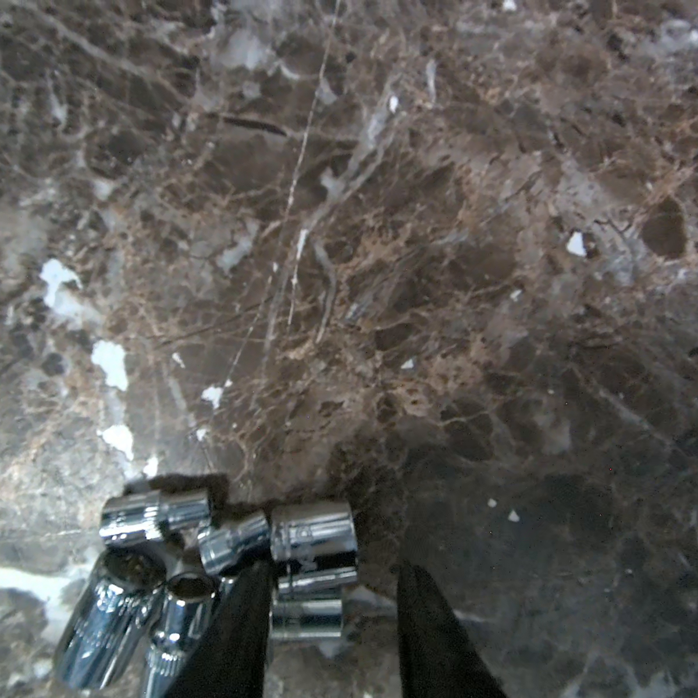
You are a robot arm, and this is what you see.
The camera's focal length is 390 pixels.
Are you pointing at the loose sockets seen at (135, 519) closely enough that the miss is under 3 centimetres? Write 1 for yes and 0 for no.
0
